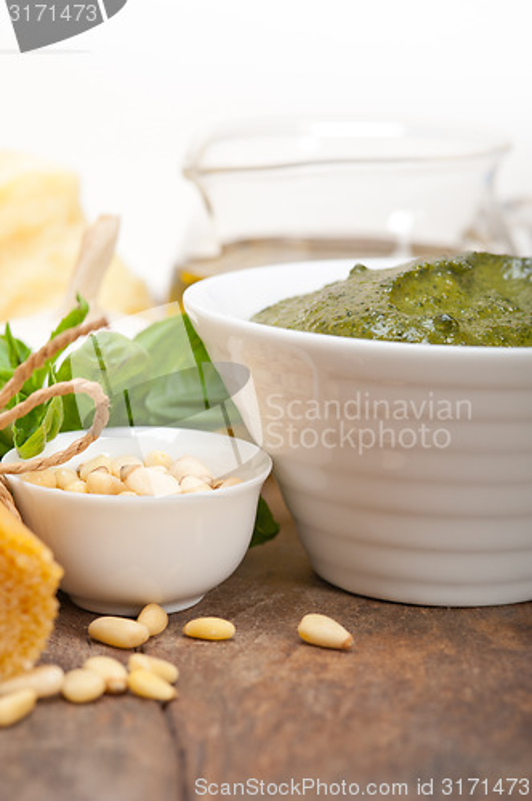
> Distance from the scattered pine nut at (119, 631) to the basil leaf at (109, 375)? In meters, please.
~0.073 m
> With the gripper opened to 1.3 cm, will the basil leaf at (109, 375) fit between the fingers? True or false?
false
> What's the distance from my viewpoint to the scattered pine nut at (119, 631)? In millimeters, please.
Approximately 340 mm.
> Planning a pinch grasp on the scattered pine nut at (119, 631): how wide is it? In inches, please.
Maybe 0.3 in.
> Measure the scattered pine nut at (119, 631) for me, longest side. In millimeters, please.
Around 13 mm long.
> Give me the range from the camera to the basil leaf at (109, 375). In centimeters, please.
Close to 38.6 cm.
